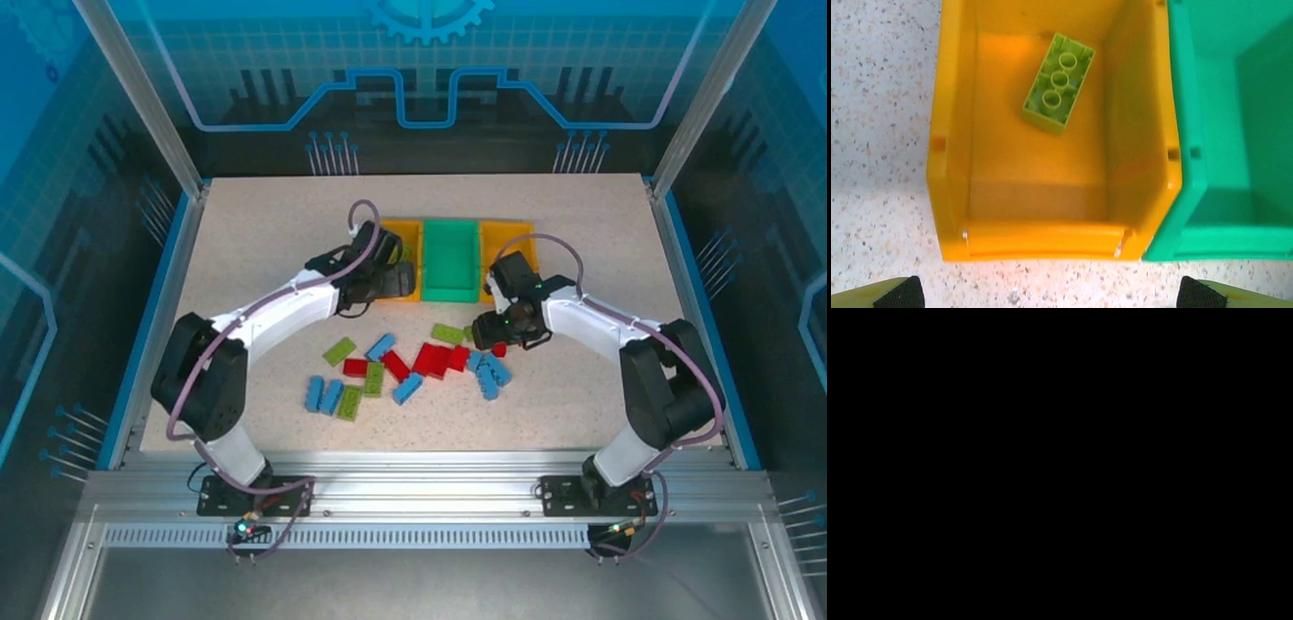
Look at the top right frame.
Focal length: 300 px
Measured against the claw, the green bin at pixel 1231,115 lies right.
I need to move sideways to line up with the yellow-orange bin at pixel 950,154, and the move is 5 centimeters to the left.
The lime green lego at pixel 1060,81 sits 16 centimeters from the gripper's fingertips.
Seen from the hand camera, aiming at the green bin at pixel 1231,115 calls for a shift up.
